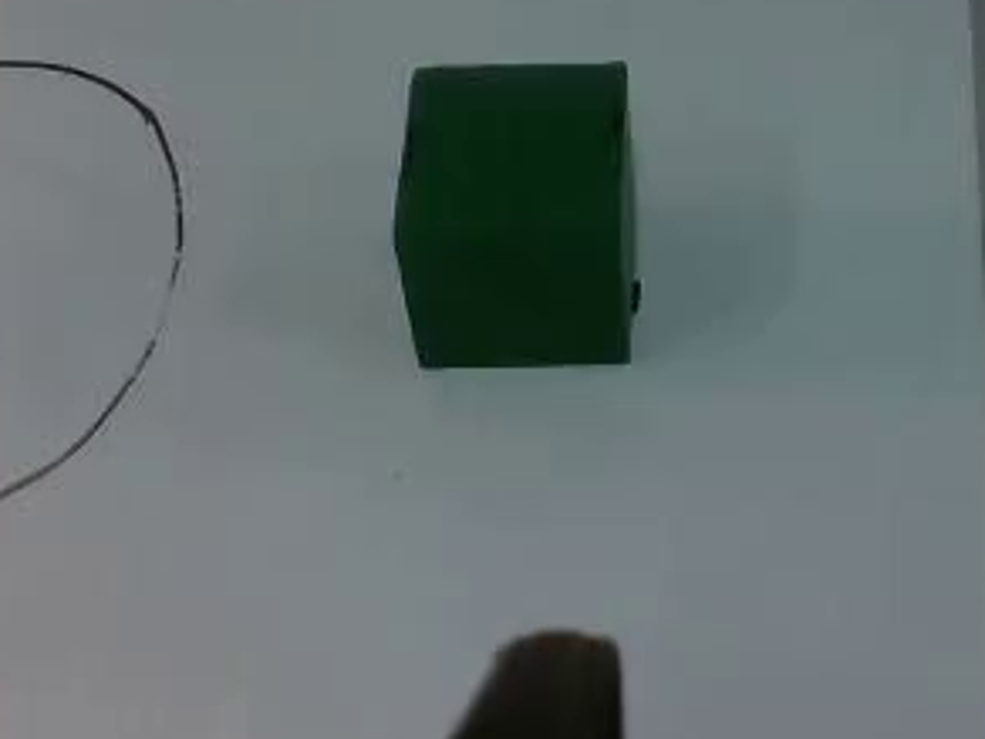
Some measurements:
Measured side to side, is the green cube at (517, 210) larger than 30 mm? Return JSON.
=> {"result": true}
Tell me the distance from the camera to the green cube at (517, 210). Use mm. A rough figure will do. Return JSON.
=> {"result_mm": 440}
